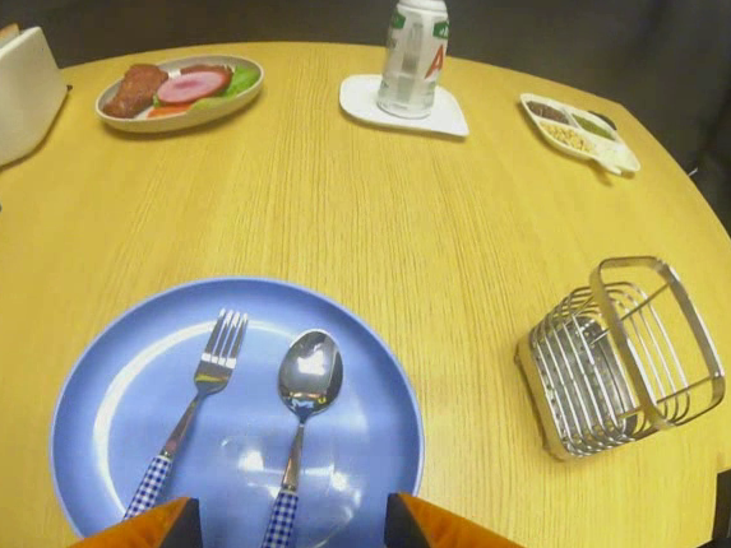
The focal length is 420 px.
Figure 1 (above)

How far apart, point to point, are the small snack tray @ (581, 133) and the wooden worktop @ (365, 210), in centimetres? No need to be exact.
35 centimeters.

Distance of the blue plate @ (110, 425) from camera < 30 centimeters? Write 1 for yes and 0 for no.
1

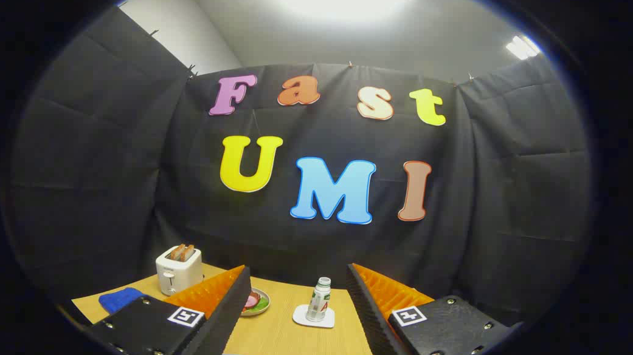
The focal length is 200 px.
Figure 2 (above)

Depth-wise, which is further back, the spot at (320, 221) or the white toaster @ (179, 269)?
The spot at (320, 221).

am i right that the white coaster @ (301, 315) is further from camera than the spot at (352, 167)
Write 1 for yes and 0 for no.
0

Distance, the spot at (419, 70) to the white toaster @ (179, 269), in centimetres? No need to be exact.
228 centimeters.

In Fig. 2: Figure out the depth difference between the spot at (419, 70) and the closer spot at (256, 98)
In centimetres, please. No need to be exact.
60 centimeters.

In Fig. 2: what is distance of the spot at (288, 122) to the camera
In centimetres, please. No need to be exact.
82 centimeters.

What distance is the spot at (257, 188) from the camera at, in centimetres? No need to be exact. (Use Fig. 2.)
78 centimeters.

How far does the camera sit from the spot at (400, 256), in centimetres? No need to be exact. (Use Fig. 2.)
72 centimeters.

